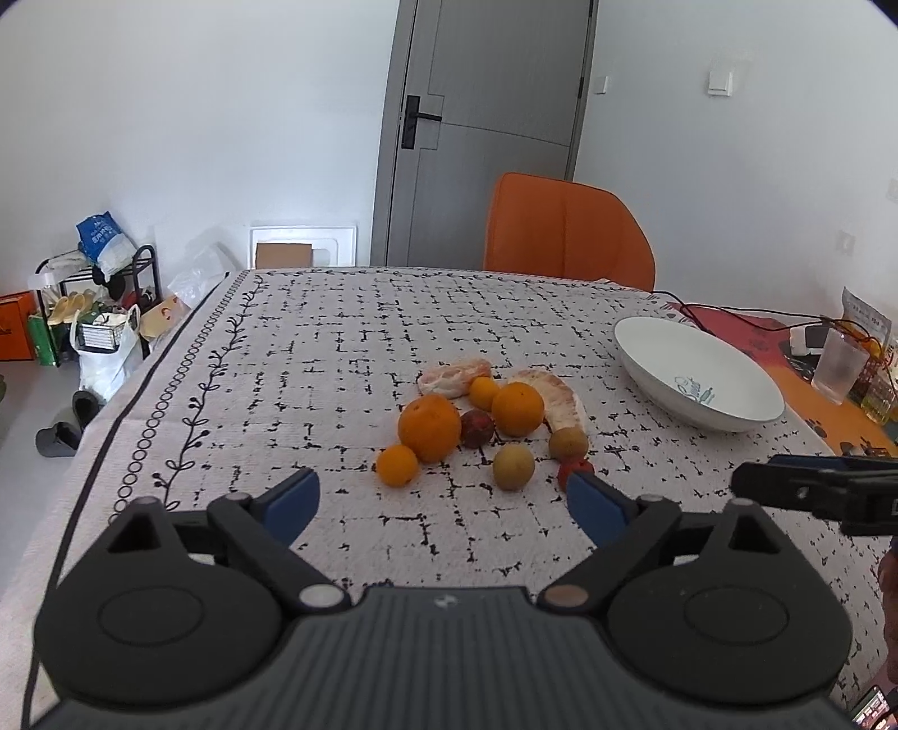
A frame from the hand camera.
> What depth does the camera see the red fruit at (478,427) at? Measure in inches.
About 10.8in
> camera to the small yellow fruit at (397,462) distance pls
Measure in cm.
About 23.8cm
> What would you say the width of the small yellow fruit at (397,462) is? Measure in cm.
About 2.5cm
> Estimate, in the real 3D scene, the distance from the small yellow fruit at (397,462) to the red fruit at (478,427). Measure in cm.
About 6.3cm
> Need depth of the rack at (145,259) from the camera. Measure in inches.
About 56.0in
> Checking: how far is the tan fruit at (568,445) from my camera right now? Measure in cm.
About 27.1cm
